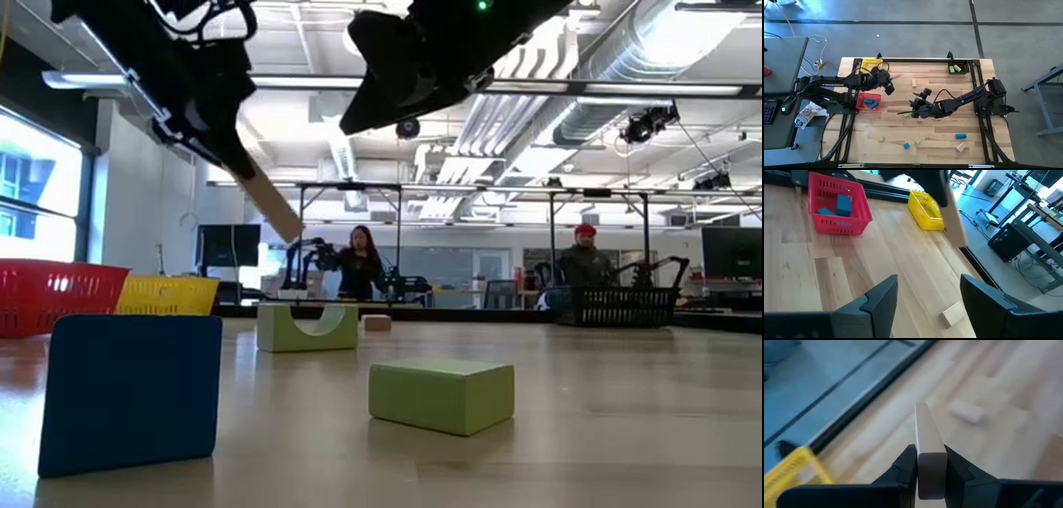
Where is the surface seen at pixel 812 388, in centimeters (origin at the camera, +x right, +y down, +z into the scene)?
(-111.9, -39.1, 172.4)

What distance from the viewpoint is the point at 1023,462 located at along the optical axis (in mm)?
241

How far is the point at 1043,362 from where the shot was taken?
1.090 feet

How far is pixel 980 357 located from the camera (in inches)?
14.42

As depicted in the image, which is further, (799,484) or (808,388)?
(808,388)

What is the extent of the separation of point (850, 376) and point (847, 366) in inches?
7.35

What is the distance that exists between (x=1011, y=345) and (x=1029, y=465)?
0.960ft

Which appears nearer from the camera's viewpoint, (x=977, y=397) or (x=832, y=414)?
(x=977, y=397)

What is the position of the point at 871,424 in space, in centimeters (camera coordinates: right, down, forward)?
(-8.7, 0.1, 32.2)

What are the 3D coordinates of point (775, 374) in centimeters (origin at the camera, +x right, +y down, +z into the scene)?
(-175.5, -62.4, 196.7)

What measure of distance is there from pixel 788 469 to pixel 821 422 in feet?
4.511

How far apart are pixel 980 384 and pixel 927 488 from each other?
304 millimetres

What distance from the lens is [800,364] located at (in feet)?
6.544

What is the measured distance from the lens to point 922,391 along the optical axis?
34.3cm

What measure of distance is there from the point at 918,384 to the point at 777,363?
2635mm

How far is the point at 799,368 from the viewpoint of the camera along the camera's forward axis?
77.27 inches

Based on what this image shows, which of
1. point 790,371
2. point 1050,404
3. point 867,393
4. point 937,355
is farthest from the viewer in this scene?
point 790,371

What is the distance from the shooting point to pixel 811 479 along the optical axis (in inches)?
10.12

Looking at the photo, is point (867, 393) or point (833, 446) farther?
point (867, 393)

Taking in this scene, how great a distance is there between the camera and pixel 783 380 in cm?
188.8

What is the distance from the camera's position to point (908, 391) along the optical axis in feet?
1.148

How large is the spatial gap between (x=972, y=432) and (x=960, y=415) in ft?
0.133

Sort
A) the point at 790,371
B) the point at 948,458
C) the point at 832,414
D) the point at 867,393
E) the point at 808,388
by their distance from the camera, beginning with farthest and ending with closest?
the point at 790,371
the point at 808,388
the point at 832,414
the point at 867,393
the point at 948,458
